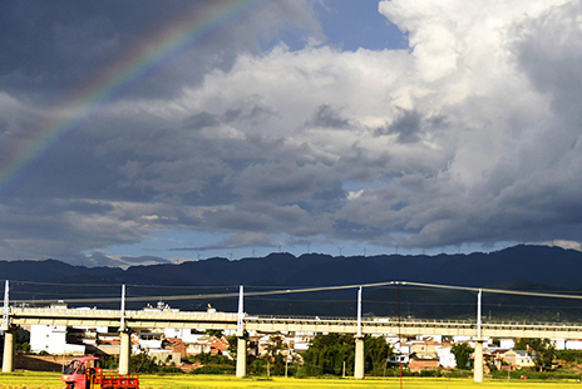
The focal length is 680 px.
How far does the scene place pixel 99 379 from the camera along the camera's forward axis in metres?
41.6

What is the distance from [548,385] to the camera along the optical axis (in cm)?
7077

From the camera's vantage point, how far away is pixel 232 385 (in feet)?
201

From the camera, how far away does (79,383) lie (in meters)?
40.9
